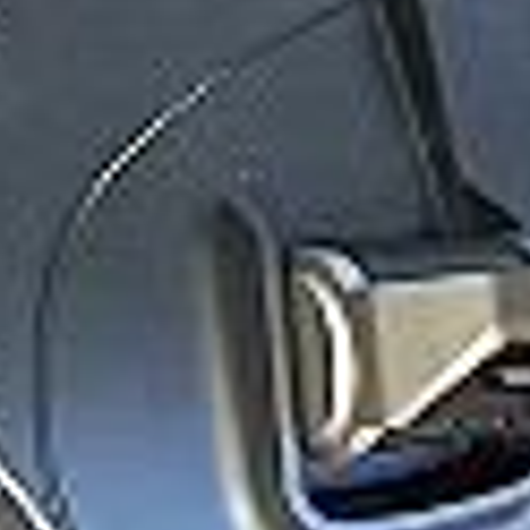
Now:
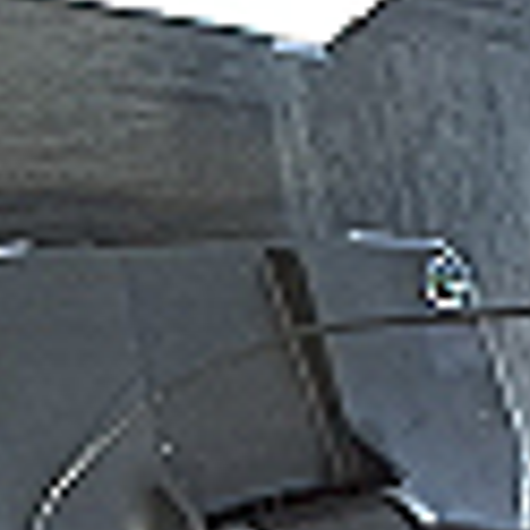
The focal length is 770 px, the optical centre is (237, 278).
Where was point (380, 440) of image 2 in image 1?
[497, 192]
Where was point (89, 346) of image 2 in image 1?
[151, 36]
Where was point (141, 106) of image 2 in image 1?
out of view
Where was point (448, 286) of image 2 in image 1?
out of view
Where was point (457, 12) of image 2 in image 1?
out of view
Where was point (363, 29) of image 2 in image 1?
out of view
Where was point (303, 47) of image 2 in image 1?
out of view
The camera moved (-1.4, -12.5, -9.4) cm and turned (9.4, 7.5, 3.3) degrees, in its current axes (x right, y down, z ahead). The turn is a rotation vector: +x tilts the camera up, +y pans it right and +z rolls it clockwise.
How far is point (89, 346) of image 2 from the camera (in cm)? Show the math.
In image 1: (151, 36)
Lens distortion: small
Corrected for the turn = (151, 36) rotated by (-9.4, -7.5, -3.3) degrees = (42, 173)
Parallax in y = 173 - 346 = -173 px
Pixels from centre = 173 - 278 = -105 px
Depth = (focal length * move down - pixels from centre * move ahead) / parallax = (770 * (-12.5) - (-105) * (-9.4)) / (-173) = (-9625 - 987) / (-173) = -10612 / (-173) = 61.3 cm
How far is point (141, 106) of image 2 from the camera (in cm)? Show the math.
In image 1: out of view, so can't triangulate
Estimated depth ≈ 102.9 cm
